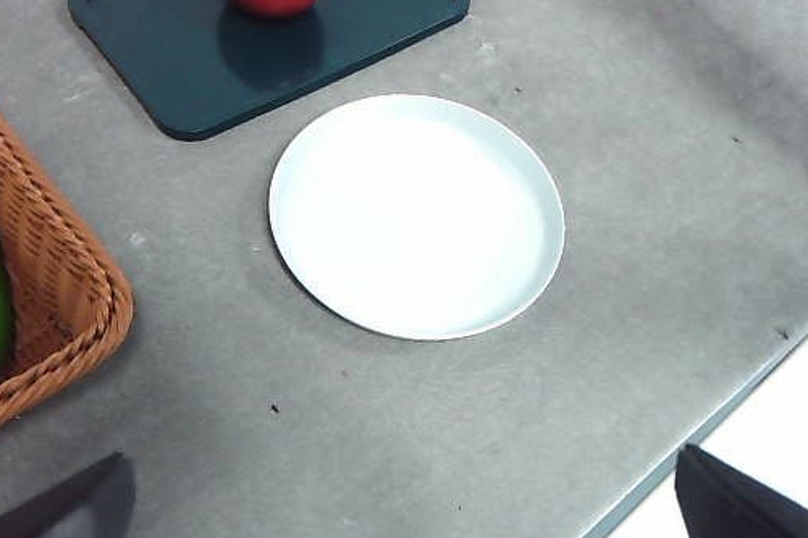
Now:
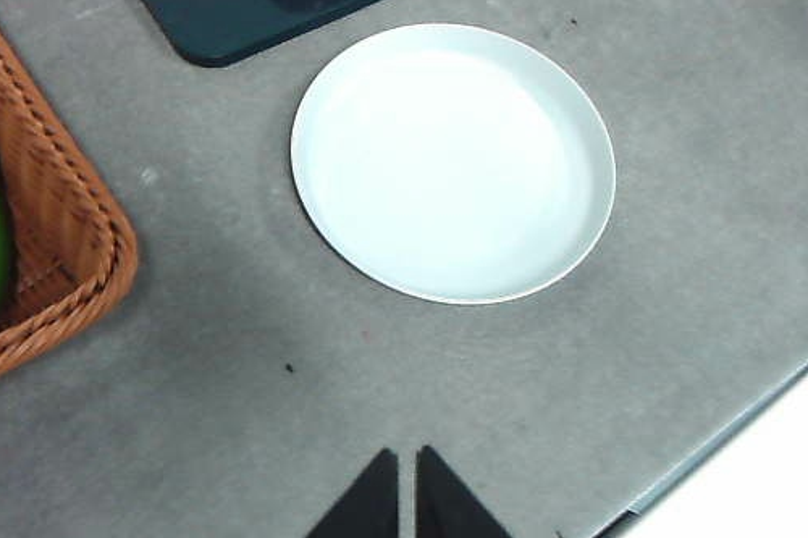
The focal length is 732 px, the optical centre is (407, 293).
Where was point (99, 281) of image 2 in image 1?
[98, 330]
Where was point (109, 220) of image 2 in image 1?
[106, 274]
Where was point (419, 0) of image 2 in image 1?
[379, 76]
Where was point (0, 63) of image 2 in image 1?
[1, 140]
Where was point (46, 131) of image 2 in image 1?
[45, 198]
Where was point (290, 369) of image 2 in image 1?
[275, 409]
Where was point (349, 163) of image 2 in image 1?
[322, 220]
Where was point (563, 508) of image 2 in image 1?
[537, 523]
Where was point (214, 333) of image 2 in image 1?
[202, 380]
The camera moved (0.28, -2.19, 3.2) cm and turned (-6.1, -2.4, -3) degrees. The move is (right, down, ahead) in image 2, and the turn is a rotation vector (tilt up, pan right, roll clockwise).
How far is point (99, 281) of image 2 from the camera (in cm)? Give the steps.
In image 1: (98, 330)
Lens distortion: small
Without the rotation = (98, 330) rotated by (6.1, 2.4, 3) degrees = (134, 237)
Disparity in y = 237 - 281 = -44 px
Pixels from centre = 237 - 293 = -56 px
Depth = (focal length · move down - pixels from centre · move ahead) / disparity = (732 · (-2.19) - (-56) · 3.2) / (-44) = (-1603.08 - (-179.2)) / (-44) = -1423.88 / (-44) = 32.4 cm
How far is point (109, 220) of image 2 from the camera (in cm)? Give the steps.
In image 1: (106, 274)
Lens distortion: small
Without the rotation = (106, 274) rotated by (6.1, 2.4, 3) degrees = (142, 182)
Disparity in y = 182 - 220 = -38 px
Pixels from centre = 182 - 293 = -111 px
Depth = (focal length · move down - pixels from centre · move ahead) / disparity = (732 · (-2.19) - (-111) · 3.2) / (-38) = (-1603.08 - (-355.2)) / (-38) = -1247.88 / (-38) = 32.8 cm
